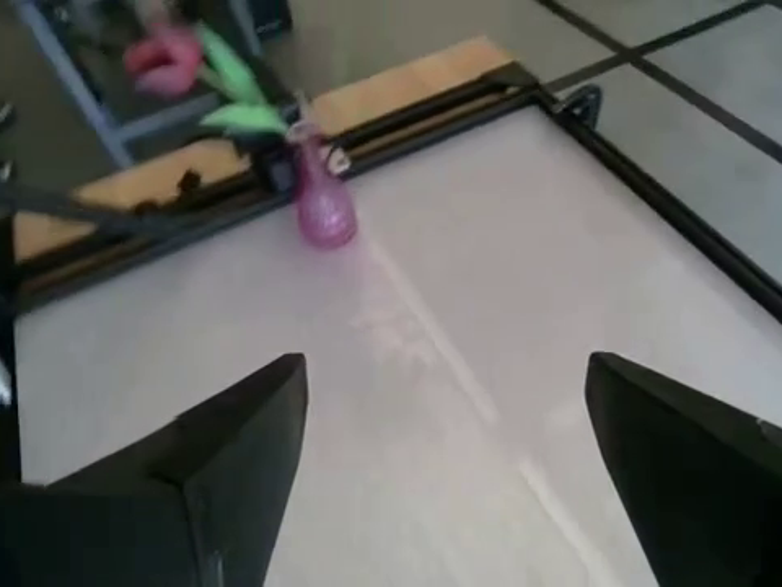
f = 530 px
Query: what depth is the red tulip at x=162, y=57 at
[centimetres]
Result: I'd say 36.8 cm.
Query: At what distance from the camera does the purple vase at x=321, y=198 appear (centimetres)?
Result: The depth is 58.6 cm.
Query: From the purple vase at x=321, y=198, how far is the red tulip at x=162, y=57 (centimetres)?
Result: 24.1 cm
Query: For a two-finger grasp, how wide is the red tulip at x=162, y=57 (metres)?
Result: About 0.056 m.
